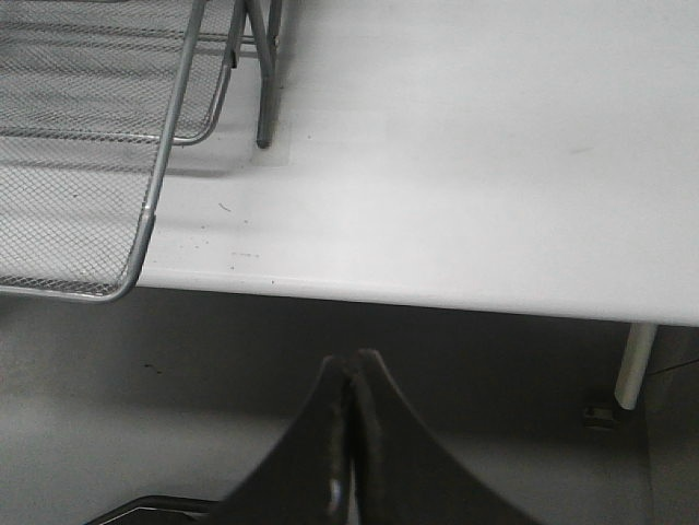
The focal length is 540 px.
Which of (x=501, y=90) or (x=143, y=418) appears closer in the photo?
(x=501, y=90)

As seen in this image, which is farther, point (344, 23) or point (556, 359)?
point (556, 359)

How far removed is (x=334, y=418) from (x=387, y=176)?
0.341 meters

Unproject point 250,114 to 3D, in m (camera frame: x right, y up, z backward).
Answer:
(-0.078, 0.110, -0.440)

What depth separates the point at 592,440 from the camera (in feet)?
3.415

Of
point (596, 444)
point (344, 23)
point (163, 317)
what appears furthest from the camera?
point (163, 317)

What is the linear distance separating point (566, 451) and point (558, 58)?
841 mm

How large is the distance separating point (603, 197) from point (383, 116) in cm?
17.6

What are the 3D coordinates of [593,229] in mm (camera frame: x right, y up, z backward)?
(178, 15, -390)

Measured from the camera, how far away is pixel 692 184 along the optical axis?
0.398m

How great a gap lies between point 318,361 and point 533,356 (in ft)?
1.445

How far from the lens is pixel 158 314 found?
116.8 centimetres

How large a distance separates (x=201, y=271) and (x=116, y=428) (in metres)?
0.854

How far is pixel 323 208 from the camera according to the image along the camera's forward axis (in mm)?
407

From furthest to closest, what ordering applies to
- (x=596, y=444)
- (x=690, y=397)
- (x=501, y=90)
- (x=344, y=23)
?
(x=596, y=444)
(x=690, y=397)
(x=344, y=23)
(x=501, y=90)

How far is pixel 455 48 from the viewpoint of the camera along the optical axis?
0.452 metres

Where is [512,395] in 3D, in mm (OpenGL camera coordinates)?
(333, -290, -1079)

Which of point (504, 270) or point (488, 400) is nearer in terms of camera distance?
point (504, 270)

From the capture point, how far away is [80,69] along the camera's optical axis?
45.7 cm

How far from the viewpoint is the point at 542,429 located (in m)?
1.054

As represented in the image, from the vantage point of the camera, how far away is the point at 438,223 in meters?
0.397

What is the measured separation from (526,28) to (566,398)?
829 mm

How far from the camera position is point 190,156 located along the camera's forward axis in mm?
429
